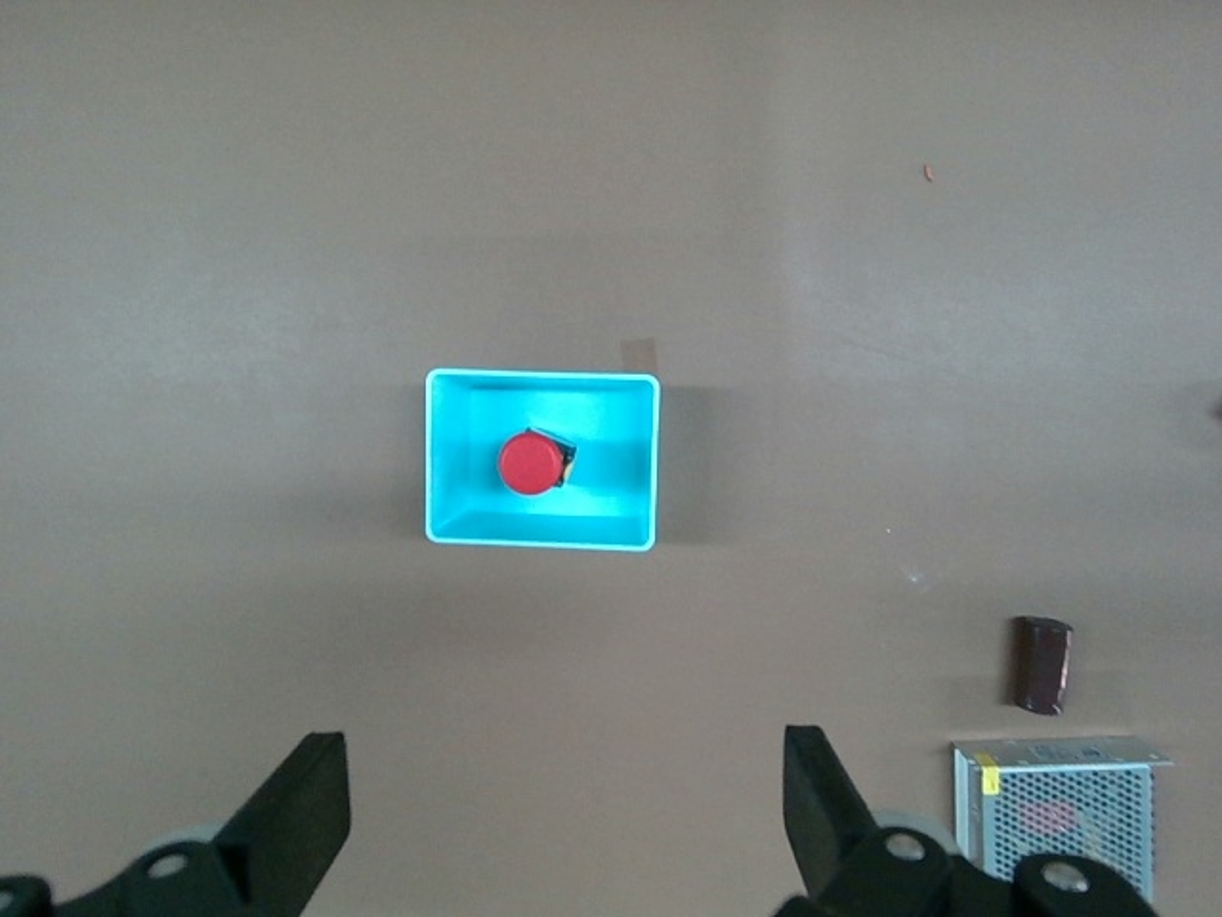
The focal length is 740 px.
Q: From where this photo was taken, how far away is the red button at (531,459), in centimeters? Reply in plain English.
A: The camera depth at the red button at (531,459) is 45.3 centimetres.
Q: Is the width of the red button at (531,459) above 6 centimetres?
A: No
